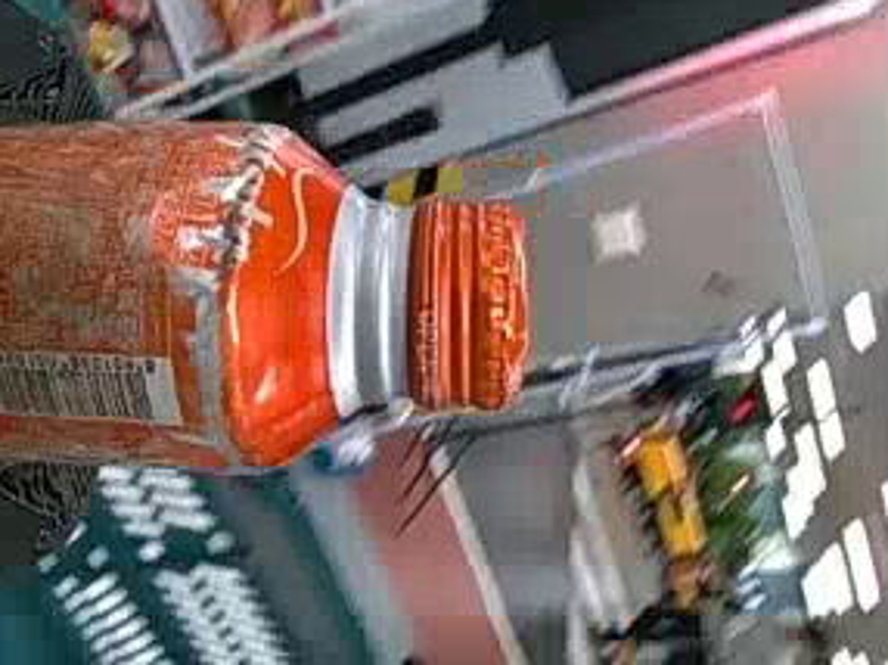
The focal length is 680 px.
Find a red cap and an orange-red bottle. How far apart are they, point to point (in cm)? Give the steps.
Red cap: pixel (467, 340), depth: about 12.2 cm
Orange-red bottle: pixel (97, 290), depth: about 11.6 cm
Offset in the image plane: about 6.5 cm
Depth offset = 12.2 - 11.6 = 0.6 cm
Total distance = sqrt(offset in the image plane^2 + depth offset^2) = sqrt(6.5^2 + 0.6^2) = 6.5 cm
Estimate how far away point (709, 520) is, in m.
2.54
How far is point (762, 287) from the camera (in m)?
1.88
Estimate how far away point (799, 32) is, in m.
1.67
